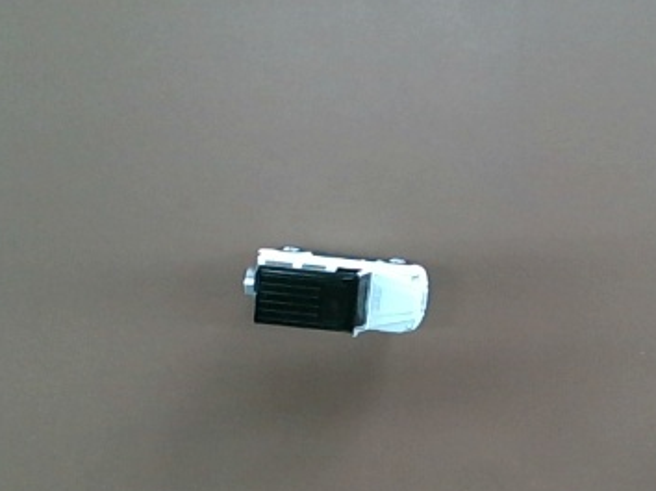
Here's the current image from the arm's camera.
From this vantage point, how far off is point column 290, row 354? 22.2 in
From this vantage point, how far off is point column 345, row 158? 21.0 in
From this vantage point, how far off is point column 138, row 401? 22.7 in
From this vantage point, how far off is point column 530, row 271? 21.1 in
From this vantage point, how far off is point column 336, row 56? 20.5 in
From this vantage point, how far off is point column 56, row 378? 22.8 in
